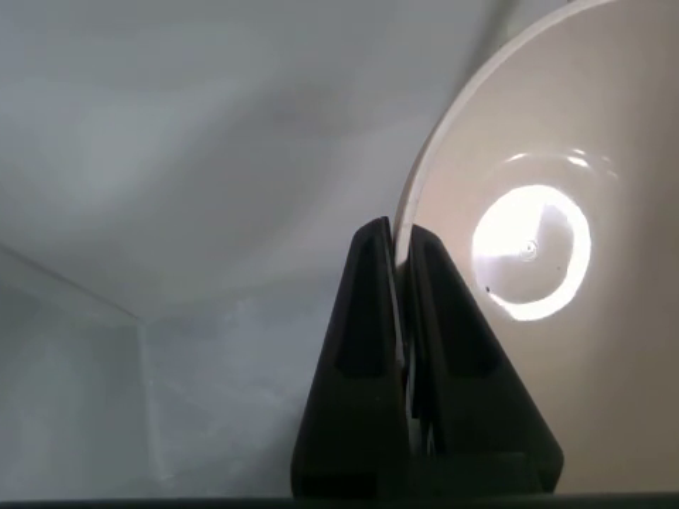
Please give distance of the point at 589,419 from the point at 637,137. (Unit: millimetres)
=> 106 millimetres
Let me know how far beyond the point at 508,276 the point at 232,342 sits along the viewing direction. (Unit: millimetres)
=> 604 millimetres
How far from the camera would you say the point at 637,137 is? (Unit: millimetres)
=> 163 millimetres
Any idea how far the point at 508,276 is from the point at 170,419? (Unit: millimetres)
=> 718 millimetres
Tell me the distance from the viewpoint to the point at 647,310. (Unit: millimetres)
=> 177 millimetres
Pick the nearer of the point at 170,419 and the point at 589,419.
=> the point at 589,419
